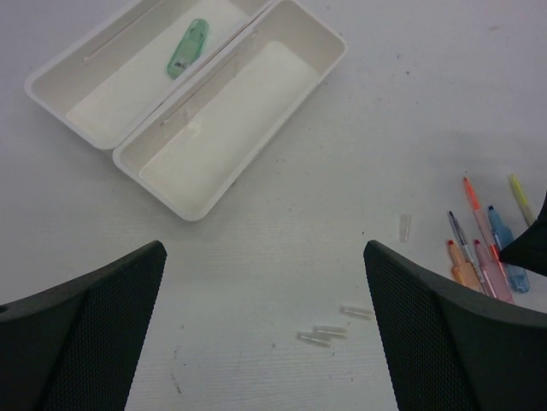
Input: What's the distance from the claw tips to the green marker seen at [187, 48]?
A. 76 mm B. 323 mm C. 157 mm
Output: B
